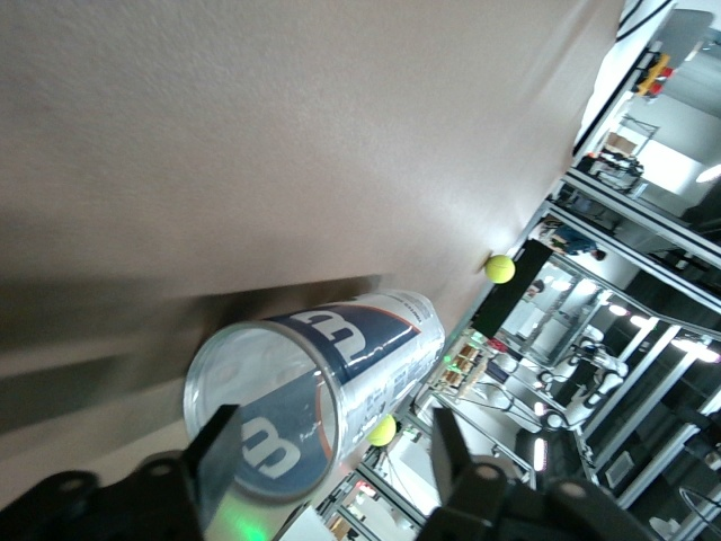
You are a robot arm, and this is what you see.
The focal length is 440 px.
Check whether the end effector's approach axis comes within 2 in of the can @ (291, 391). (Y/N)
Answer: Y
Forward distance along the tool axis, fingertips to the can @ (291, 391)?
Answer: Depth-wise, along the approach, the can @ (291, 391) lies in front of the fingers by 0.052 m.
